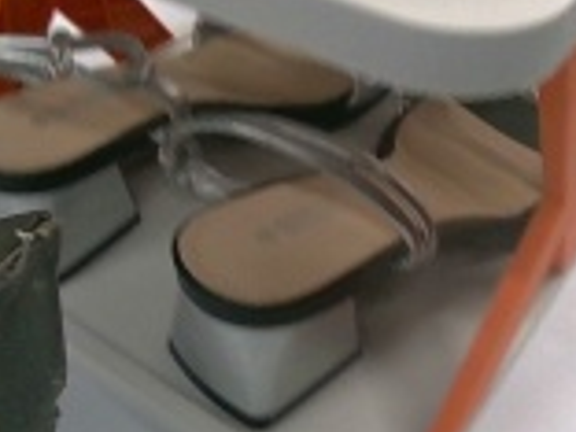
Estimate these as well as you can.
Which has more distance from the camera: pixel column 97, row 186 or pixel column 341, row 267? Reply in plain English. Depth comparison of pixel column 341, row 267 and pixel column 97, row 186: the farther is pixel column 97, row 186.
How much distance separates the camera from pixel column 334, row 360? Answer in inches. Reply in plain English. The depth of pixel column 334, row 360 is 10.5 inches.
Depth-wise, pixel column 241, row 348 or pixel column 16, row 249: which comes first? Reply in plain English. In the comparison between pixel column 241, row 348 and pixel column 16, row 249, the closer to the camera is pixel column 16, row 249.
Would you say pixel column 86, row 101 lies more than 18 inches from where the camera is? No
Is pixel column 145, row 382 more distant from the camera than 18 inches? No
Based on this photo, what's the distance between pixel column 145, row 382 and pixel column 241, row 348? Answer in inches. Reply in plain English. From pixel column 145, row 382 to pixel column 241, row 348 it is 1.9 inches.
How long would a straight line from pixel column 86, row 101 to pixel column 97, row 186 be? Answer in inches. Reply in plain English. The segment joining pixel column 86, row 101 and pixel column 97, row 186 has a length of 1.3 inches.
